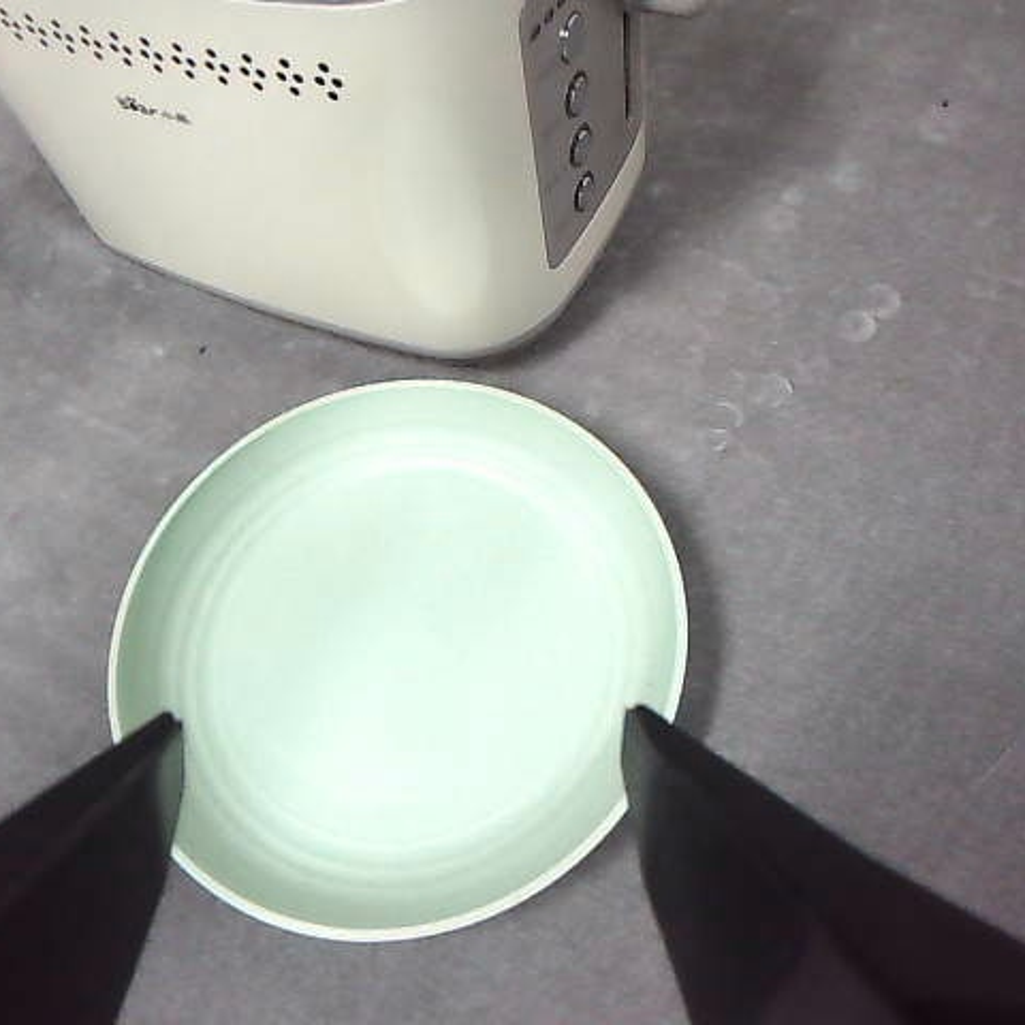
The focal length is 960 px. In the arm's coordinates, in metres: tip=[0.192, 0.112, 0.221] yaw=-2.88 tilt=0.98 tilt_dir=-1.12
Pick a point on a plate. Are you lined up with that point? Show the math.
Plate: pixel (404, 643)
Spot straight below the gripper: (576, 973)
Error right in the image ≈ -0.051 m
Error up in the image ≈ 0.108 m
Image right, in the arm's axes = (cos(yaw), sin(yaw)) = (cos(-2.88), sin(-2.88)) = (-0.966, -0.259)
Image up, in the arm's axes = (-sin(yaw), cos(yaw)) = (0.259, -0.966)
Move = error right · image right + error up · image up = -0.051 · (-0.966, -0.259) + 0.108 · (0.259, -0.966) = (0.077, -0.091) m
New position = tip + move = (0.192, 0.112) + (0.077, -0.091) = (0.269, 0.021) m
Distance to move = √(0.077² + (-0.091)²) = 0.119 m
Lined up (within 0.02 m)? 0.119 ≥ 0.02, so no
